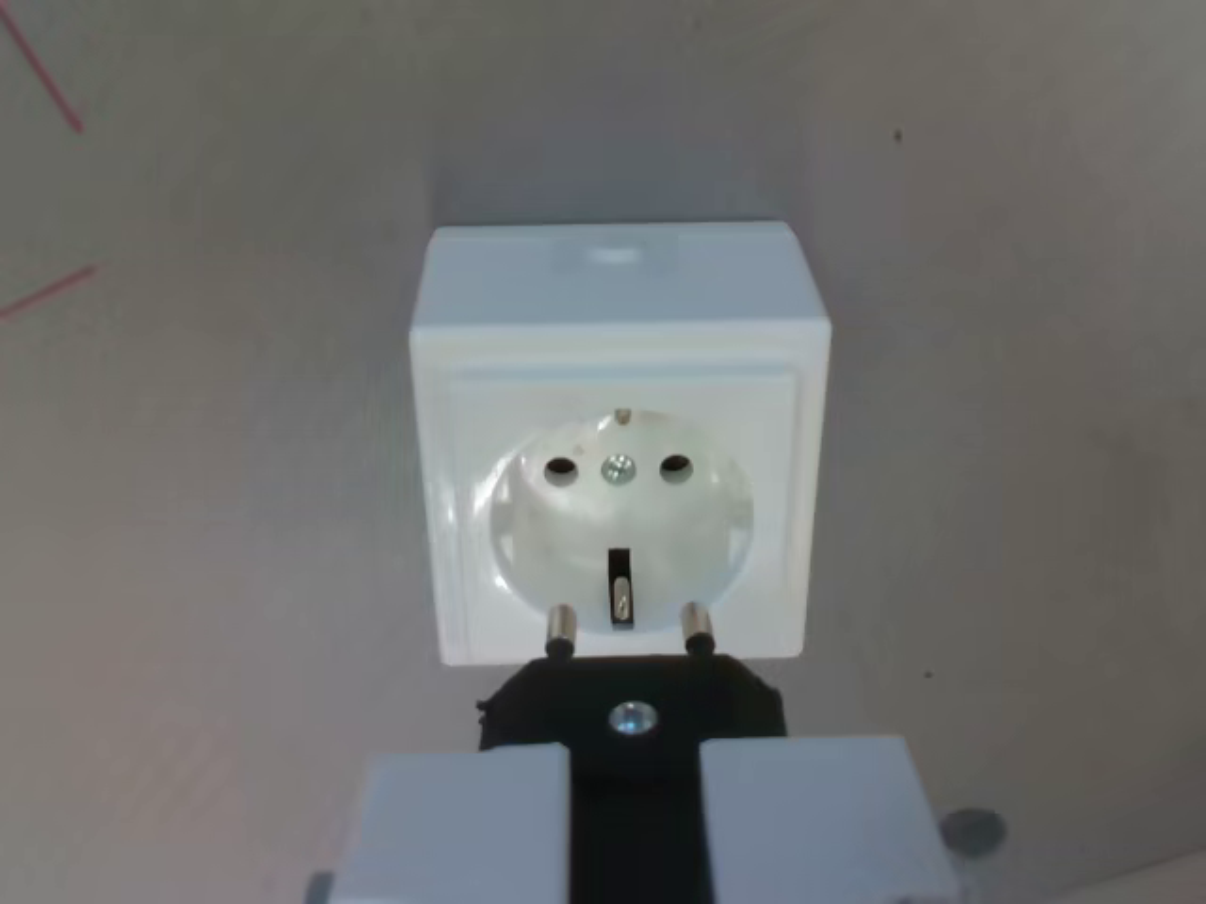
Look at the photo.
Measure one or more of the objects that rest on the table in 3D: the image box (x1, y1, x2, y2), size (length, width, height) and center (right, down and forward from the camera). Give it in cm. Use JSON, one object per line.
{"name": "white power socket", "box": [411, 222, 831, 665], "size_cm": [5.8, 5.7, 5.4], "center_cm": [0.2, -0.4, 18.8]}

